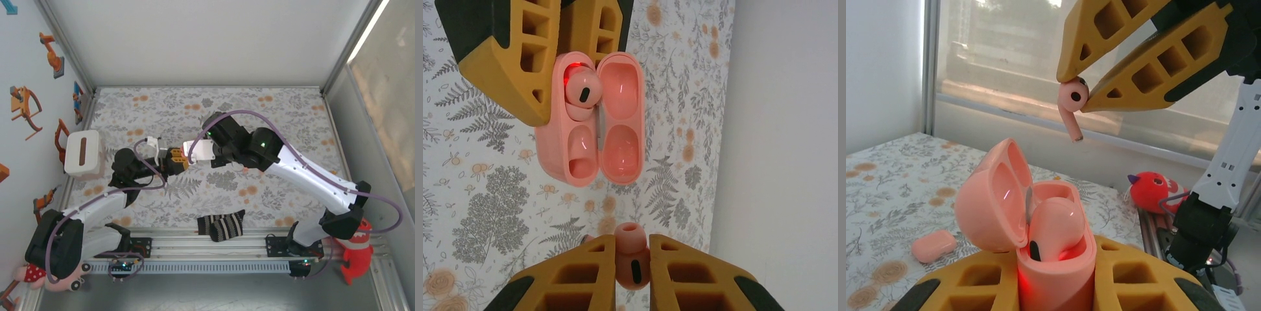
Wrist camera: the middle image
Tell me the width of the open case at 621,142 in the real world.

Something like 4.1 centimeters.

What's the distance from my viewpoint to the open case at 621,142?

Roughly 12.2 centimeters.

